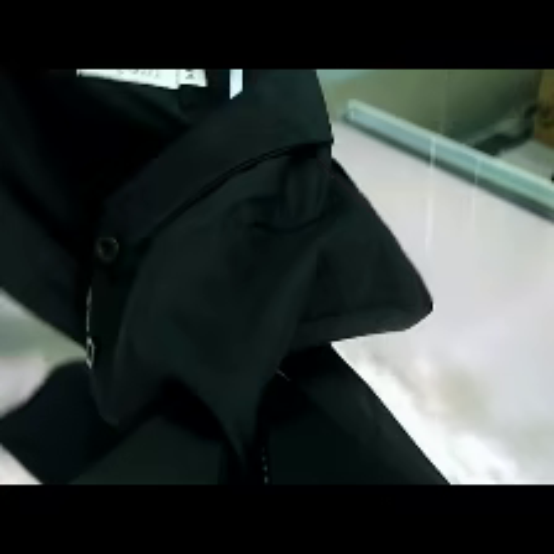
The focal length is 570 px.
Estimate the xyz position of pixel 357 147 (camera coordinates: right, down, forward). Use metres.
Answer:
(0.229, -0.314, 1.109)

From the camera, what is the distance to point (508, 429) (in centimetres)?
56.2

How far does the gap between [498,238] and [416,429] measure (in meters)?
0.38

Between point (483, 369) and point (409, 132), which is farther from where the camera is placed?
point (409, 132)

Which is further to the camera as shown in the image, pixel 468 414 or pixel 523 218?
pixel 523 218

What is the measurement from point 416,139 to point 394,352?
1.912 feet

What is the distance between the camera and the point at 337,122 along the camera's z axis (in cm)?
121.6

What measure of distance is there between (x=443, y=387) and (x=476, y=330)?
103 millimetres

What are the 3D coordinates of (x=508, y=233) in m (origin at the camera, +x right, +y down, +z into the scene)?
(0.390, -0.107, 0.827)

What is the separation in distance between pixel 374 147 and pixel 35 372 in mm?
754

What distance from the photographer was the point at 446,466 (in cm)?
54.1

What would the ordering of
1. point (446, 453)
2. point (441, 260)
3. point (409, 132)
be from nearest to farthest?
point (446, 453) < point (441, 260) < point (409, 132)

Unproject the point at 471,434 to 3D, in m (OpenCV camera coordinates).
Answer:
(0.230, 0.126, 0.565)

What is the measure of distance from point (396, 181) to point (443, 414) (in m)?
0.52

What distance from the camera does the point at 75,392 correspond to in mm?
644

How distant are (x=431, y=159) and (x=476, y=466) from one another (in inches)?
25.42

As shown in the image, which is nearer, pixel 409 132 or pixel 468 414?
pixel 468 414

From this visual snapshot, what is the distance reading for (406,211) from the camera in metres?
0.90

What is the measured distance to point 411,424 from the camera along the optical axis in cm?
58.2

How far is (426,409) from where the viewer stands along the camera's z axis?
1.953 ft

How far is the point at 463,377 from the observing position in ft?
2.04

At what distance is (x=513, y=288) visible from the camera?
2.394 ft

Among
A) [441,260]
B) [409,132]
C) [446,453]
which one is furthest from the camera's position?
[409,132]
